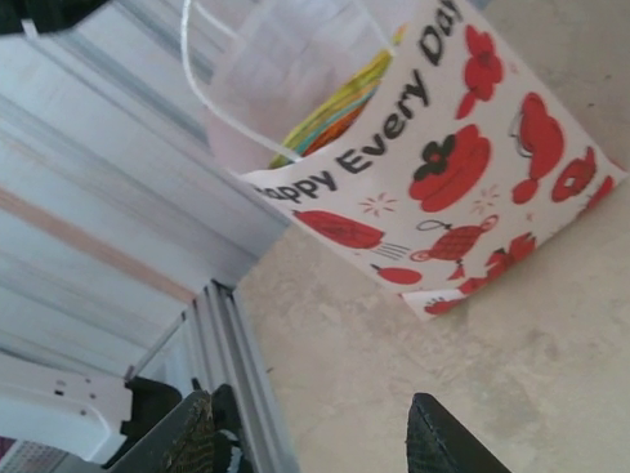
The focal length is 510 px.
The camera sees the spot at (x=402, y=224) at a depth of 0.319 m.
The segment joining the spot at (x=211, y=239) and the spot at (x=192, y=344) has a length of 0.163 m.
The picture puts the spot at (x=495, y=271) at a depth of 0.405 m.
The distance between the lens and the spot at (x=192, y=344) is 0.754 m.
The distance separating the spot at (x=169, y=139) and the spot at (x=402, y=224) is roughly 0.465 m.
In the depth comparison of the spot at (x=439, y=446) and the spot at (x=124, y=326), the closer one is the spot at (x=439, y=446).
